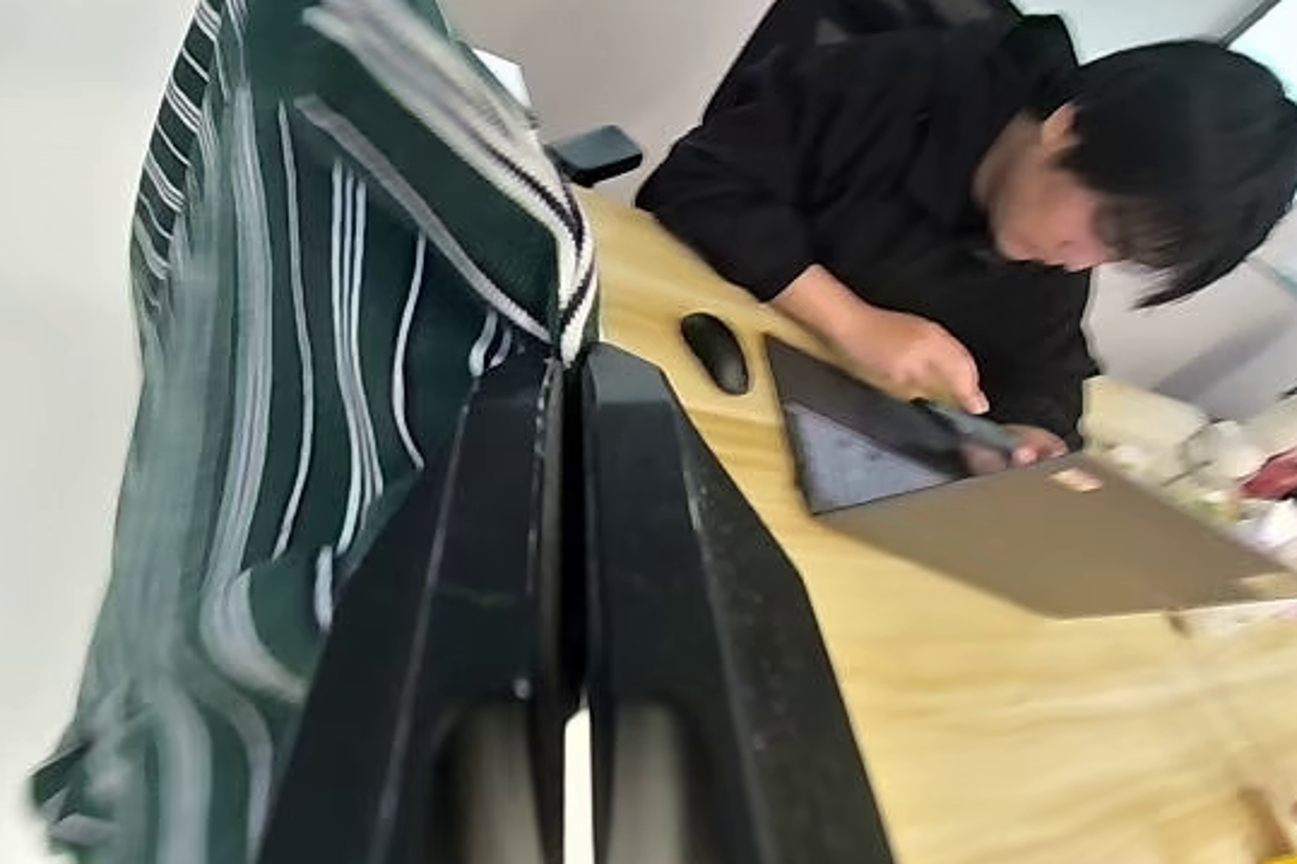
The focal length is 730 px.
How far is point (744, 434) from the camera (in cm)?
69.4
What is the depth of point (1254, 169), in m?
0.63
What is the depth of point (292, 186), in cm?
13.1
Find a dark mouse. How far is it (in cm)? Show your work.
Pixel: (713, 354)
Edge pixels: (694, 313), (744, 393)
Apparent span = sqrt((744 - 694)**2 + (393 - 313)**2) = 94 px
Real span ~ 9.4 cm
Depth = focal length * real span / apparent span = 730 * 9.4 / 94 = 73.0 cm
